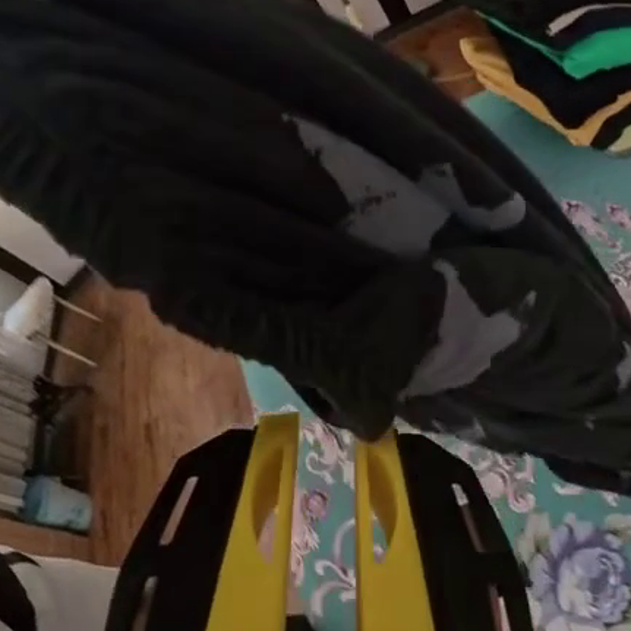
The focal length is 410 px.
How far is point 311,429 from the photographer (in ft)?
1.96

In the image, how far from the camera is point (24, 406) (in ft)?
5.79

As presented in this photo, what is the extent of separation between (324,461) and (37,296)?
93.64 inches

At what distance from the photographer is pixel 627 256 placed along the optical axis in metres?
0.52

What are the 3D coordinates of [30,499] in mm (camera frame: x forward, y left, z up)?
(1482, 1332, -766)

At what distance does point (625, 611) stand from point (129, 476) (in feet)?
6.28

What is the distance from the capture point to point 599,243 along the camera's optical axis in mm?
555

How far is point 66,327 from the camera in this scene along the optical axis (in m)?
2.96

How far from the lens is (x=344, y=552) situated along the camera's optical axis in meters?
0.48

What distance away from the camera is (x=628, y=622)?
0.28m

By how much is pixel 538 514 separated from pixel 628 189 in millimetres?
558

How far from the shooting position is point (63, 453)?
6.916 feet

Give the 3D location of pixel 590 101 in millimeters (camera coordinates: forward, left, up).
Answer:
(498, -389, 336)

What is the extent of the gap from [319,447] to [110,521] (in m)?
1.59

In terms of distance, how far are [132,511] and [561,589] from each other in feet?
5.71

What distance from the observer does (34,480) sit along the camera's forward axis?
61.74 inches

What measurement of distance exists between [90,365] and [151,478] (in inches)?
46.07

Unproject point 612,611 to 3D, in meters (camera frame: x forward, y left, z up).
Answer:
(0.299, -0.339, -0.297)
